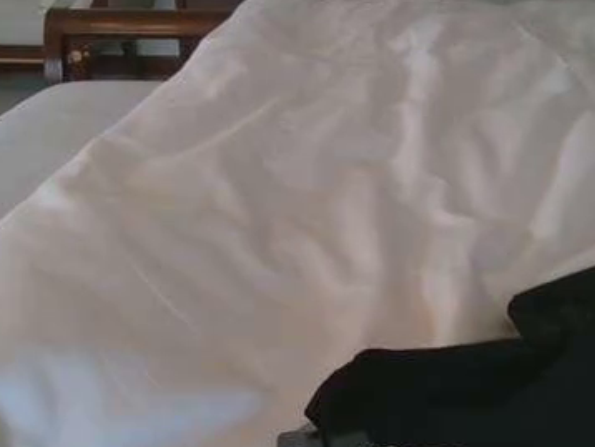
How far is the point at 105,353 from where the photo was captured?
267 mm

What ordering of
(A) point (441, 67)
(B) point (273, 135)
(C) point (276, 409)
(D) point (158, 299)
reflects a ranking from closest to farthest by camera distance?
(C) point (276, 409) → (D) point (158, 299) → (B) point (273, 135) → (A) point (441, 67)

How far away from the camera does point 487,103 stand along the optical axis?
0.675 metres

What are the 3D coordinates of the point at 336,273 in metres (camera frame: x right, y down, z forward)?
(0.022, 0.029, 0.373)

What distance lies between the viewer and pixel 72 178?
0.418 meters

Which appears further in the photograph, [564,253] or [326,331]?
[564,253]

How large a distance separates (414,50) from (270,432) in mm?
762

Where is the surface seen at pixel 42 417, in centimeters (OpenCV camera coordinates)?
(-9.3, 7.0, 23.0)

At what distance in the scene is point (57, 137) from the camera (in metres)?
1.139

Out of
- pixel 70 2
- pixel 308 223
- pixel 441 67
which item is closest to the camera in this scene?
pixel 308 223

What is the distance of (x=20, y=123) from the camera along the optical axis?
3.991 feet

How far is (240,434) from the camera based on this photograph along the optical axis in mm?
260

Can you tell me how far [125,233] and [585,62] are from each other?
0.681 meters

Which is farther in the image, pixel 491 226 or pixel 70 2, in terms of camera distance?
pixel 70 2

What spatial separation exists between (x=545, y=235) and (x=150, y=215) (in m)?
0.246

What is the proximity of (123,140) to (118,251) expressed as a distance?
0.198 meters

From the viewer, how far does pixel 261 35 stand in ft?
3.296

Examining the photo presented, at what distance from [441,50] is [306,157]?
16.79 inches

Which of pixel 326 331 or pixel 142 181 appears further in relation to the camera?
pixel 142 181

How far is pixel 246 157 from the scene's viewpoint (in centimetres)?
51.2

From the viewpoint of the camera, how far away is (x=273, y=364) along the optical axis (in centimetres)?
30.0

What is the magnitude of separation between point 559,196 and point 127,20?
50.10 inches

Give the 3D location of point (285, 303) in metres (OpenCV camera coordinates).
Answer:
(-0.007, 0.043, 0.346)
